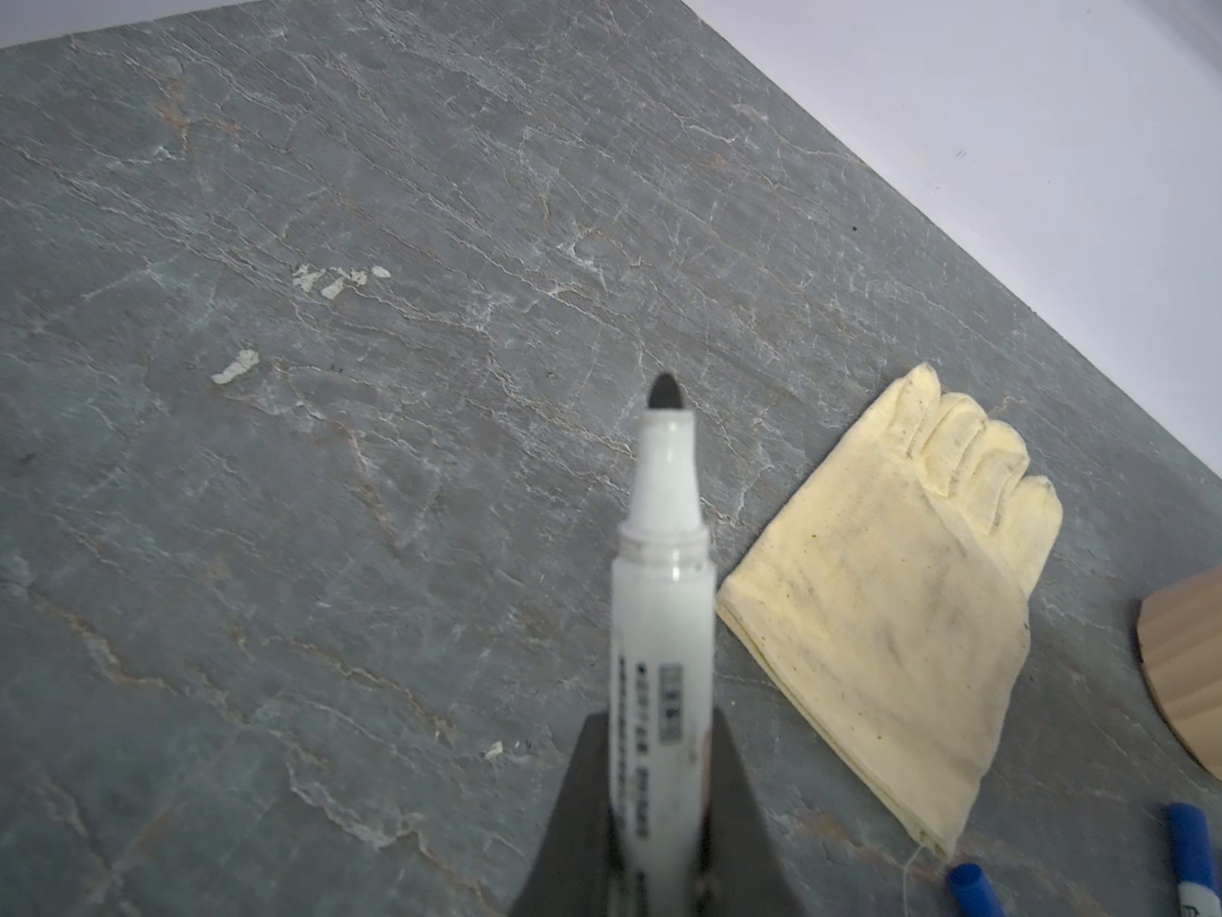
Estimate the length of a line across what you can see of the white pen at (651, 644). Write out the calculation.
Physical size: about 1.3 cm
Opposite edges: (611, 644), (713, 646)
Apparent size = sqrt((713 - 611)^2 + (646 - 644)^2) = 102 px
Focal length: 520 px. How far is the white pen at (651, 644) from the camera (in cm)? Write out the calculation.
Depth = focal length * physical size / apparent size = 520 * 1.3 / 102 = 6.6 cm
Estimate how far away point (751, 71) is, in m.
0.454
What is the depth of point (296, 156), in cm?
24.1
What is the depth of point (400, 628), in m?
0.176
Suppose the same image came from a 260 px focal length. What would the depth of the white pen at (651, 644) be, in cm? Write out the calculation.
Depth = focal length * physical size / apparent size = 260 * 1.3 / 102 = 3.3 cm
